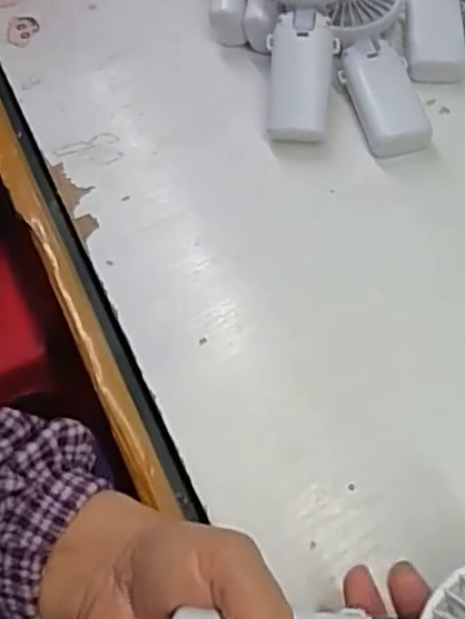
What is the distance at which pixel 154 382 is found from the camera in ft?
1.35

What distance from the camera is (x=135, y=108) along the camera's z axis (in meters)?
0.50

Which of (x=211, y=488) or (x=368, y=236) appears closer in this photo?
(x=211, y=488)

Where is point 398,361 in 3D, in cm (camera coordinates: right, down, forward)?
(9.9, 2.9, 40.6)

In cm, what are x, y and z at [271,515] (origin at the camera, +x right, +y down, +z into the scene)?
(2.1, 10.3, 37.5)

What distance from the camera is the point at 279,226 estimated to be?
17.79 inches

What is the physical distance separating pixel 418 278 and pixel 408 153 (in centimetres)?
9.8

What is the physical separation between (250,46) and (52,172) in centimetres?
18.7

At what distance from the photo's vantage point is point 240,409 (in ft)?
1.32

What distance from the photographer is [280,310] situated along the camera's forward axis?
16.75 inches

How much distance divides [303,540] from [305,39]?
317mm

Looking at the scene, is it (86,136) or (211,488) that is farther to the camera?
(86,136)

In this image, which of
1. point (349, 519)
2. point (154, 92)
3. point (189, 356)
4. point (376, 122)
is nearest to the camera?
point (349, 519)

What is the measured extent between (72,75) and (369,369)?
330 mm

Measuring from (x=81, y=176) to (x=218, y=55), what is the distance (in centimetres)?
15.6

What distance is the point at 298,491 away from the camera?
37.9 cm

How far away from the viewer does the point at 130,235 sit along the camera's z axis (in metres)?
0.45

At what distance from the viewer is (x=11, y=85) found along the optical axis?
1.704 ft

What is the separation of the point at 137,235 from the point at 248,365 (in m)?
0.12

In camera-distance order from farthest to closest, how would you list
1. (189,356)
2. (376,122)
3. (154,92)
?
(154,92) > (376,122) > (189,356)

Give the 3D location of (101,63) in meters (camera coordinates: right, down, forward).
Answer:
(-0.108, -0.201, 0.526)

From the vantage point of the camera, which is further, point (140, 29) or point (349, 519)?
point (140, 29)

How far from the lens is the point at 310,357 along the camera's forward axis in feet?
1.35
